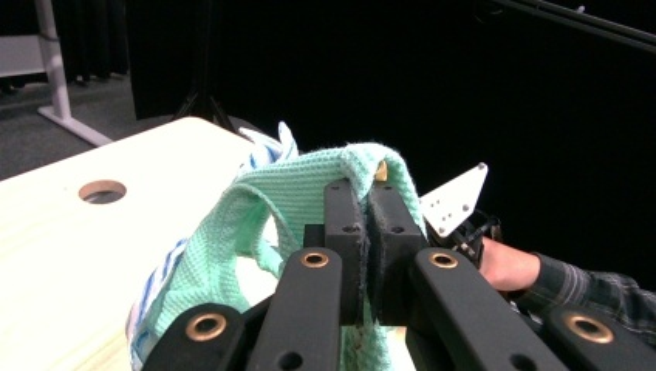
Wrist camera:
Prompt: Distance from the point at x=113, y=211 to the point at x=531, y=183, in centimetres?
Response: approximately 122.4cm

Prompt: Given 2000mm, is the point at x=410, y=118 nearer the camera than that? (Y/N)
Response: Y

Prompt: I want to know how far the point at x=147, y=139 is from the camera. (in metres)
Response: approximately 0.524m

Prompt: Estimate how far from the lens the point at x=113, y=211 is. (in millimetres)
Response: approximately 389mm

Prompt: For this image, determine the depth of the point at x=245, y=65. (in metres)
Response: approximately 1.486m

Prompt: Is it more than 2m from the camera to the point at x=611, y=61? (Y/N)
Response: N

